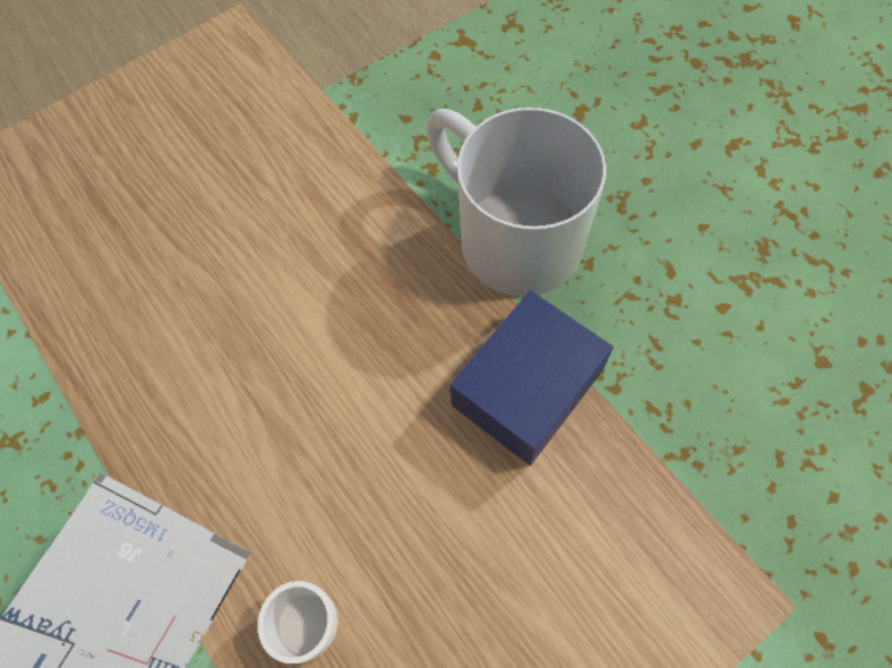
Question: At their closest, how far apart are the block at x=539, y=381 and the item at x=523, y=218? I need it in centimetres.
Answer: 1 cm

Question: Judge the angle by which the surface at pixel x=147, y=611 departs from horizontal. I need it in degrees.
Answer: 58°

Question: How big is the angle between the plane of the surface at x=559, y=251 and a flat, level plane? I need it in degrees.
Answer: 89°

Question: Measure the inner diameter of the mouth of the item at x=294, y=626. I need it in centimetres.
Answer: 3 cm

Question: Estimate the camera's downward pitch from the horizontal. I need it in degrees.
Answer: 67°

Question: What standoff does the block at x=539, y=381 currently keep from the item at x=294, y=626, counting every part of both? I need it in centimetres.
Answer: 10 cm

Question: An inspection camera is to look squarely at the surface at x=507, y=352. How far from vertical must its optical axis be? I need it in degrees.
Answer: 0°

